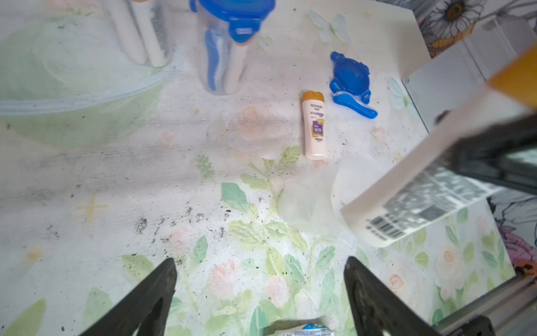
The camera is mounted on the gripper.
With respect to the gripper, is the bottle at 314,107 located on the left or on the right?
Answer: right
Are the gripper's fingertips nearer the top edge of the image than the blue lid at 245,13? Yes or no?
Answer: no
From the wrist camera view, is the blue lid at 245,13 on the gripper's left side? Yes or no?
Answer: yes
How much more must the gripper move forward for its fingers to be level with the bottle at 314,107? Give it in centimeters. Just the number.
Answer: 28.3
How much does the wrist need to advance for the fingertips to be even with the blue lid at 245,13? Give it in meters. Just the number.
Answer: 0.163
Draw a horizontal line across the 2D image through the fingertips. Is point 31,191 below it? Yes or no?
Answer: no
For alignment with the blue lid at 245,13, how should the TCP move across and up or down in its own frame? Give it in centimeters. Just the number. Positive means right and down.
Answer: (-1.7, -12.7)
